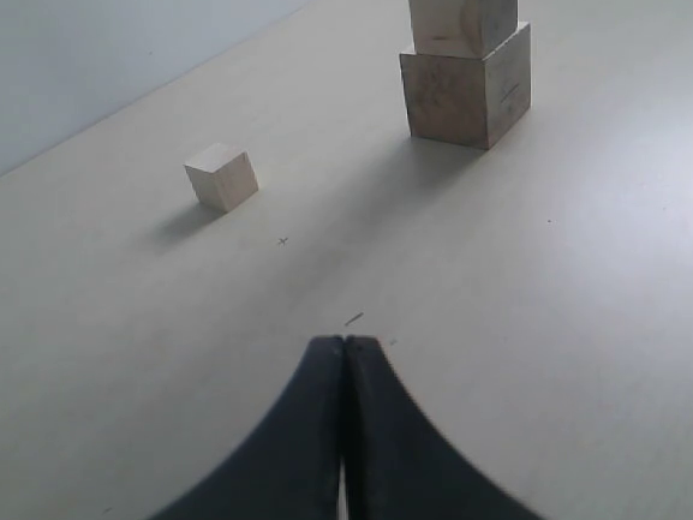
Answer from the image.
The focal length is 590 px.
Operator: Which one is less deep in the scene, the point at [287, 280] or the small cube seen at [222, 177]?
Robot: the point at [287, 280]
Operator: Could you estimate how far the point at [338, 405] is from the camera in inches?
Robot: 3.7 in
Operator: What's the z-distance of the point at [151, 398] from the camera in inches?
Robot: 13.7 in
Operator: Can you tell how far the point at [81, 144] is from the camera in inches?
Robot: 26.0 in
